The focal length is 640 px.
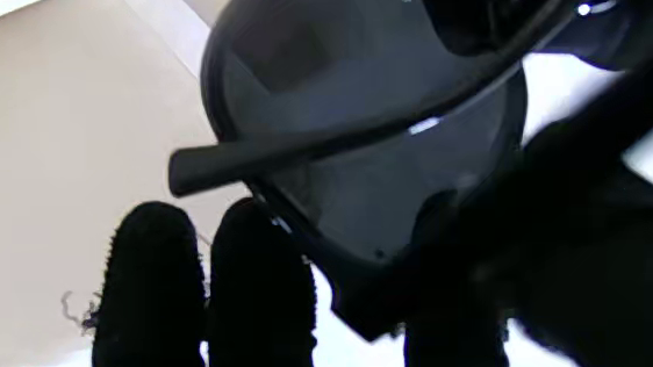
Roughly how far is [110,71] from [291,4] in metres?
0.343

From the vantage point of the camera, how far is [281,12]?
113 millimetres

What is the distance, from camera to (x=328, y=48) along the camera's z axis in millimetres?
114

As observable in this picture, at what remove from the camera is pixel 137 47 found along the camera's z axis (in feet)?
1.435

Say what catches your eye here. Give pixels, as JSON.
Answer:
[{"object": "lens", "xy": [347, 92]}]

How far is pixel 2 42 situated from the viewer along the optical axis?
0.402m

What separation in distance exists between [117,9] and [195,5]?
0.057 metres

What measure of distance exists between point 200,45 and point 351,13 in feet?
1.178

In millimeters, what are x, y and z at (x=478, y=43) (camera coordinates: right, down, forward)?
(29, -26, 124)

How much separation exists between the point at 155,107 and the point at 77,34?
2.60 inches

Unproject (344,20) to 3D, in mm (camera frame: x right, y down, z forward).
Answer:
(3, -28, 116)

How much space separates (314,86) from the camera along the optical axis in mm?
112

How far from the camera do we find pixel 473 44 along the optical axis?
123mm

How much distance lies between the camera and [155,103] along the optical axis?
43.3 cm

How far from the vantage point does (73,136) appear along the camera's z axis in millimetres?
405
